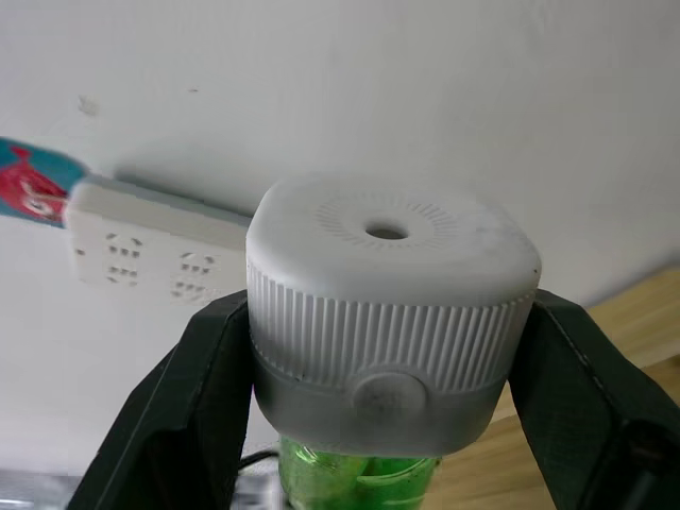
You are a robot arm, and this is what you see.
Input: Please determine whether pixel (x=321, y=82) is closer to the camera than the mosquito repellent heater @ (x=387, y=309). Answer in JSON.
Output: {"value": false}
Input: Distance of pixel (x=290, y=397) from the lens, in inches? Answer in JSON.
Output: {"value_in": 3.1}
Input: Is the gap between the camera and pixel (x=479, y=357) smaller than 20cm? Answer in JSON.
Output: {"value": true}
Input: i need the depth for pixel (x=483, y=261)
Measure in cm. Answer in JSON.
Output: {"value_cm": 7.2}
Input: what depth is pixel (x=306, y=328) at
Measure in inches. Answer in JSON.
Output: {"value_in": 2.8}
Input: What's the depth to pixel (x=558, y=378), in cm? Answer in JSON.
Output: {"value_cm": 7.2}
